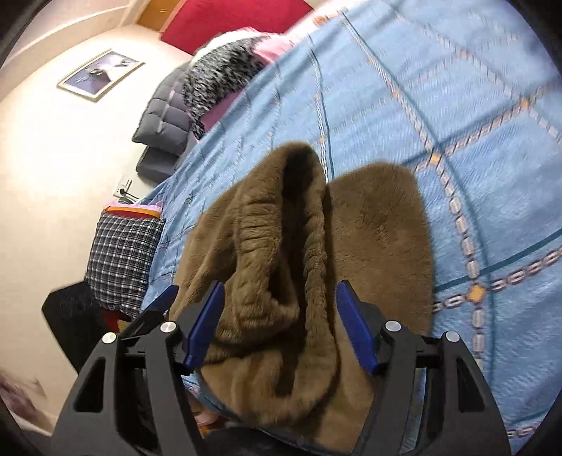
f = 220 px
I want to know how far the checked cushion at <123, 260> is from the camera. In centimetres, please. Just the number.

72.1

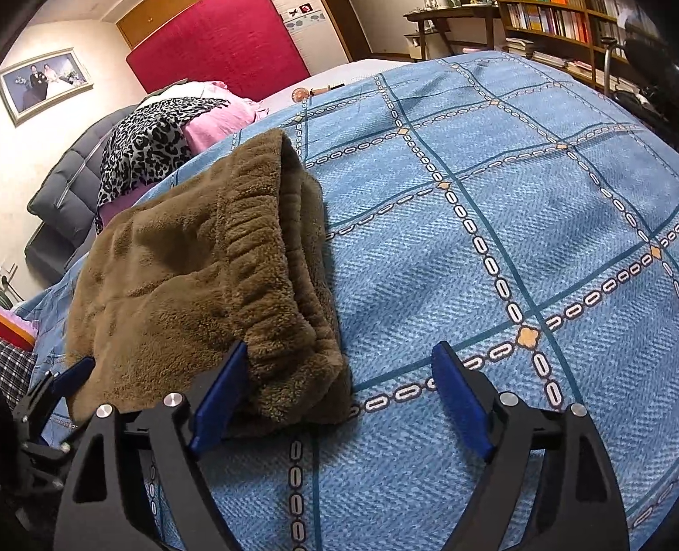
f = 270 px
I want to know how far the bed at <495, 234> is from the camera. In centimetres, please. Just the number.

14.3

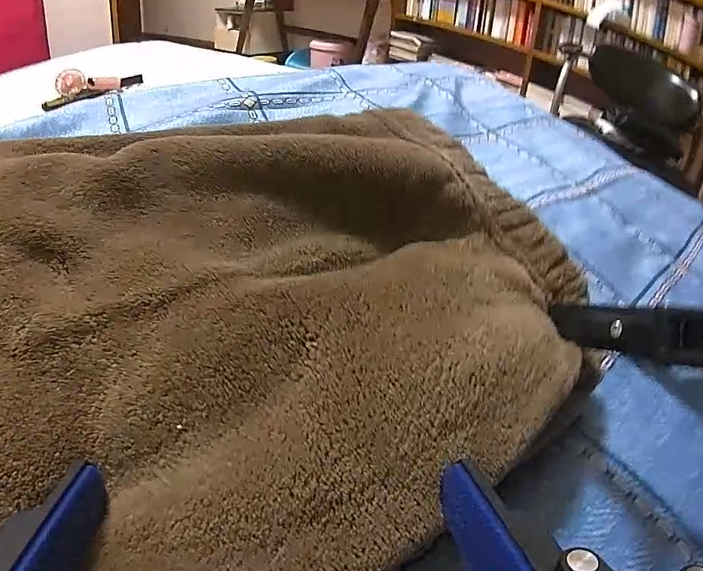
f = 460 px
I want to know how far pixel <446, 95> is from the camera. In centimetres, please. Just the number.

54.8

